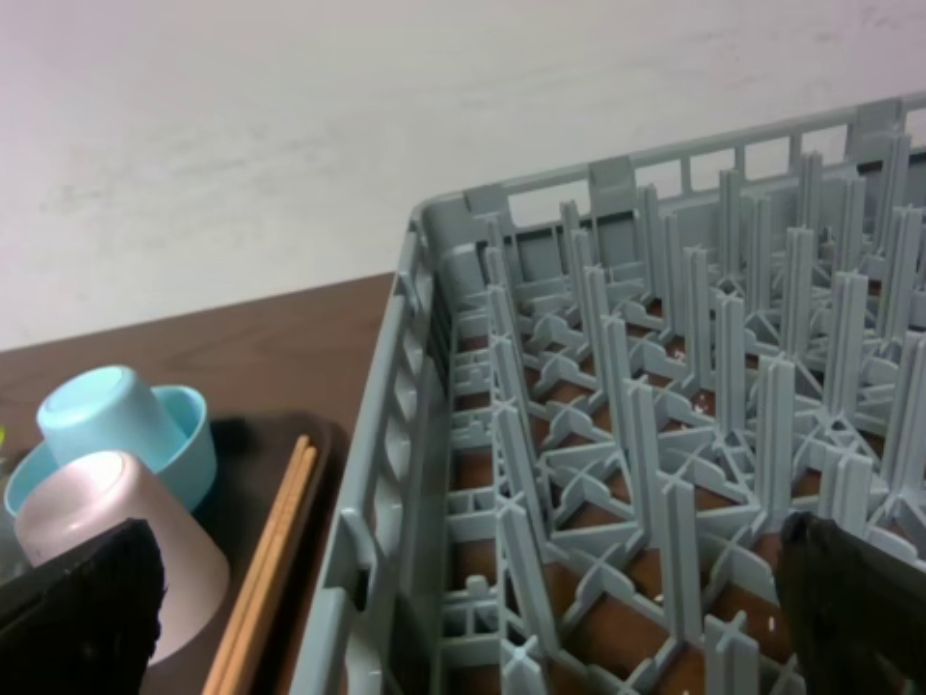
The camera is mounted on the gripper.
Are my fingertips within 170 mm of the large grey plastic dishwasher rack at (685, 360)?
No
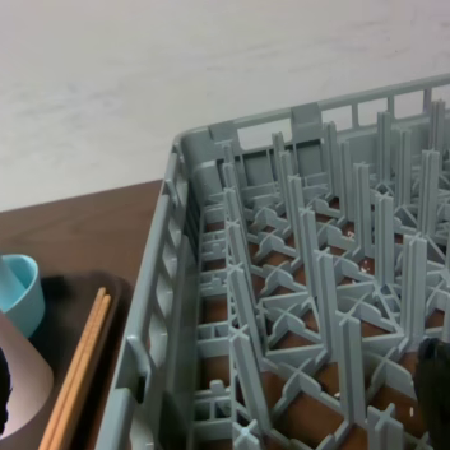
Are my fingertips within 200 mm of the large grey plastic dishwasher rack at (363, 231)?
No
